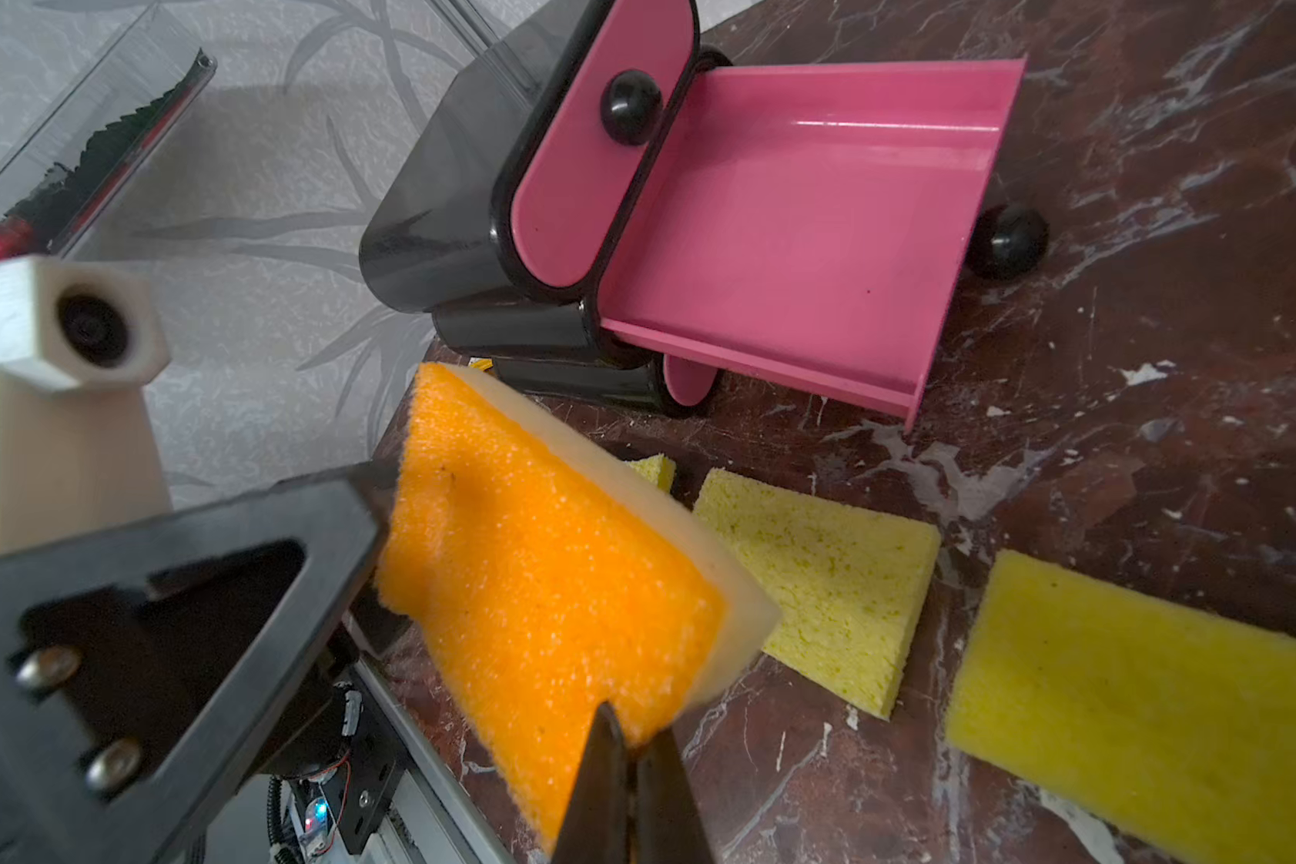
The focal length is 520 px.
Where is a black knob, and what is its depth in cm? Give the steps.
Position in the image: (635, 98)
Edge pixels: (604, 94), (658, 119)
Span in pixels = sqrt((658 - 604)^2 + (119 - 94)^2) = 60 px
Physical span: about 2.8 cm
Depth = focal length * physical span / span in pixels = 520 * 2.8 / 60 = 24.3 cm
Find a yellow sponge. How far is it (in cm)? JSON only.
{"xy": [1205, 726], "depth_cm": 15.0}
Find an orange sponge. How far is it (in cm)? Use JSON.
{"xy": [563, 582], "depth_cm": 9.8}
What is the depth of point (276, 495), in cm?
10.3
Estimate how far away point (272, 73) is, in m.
0.619
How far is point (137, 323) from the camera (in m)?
0.155
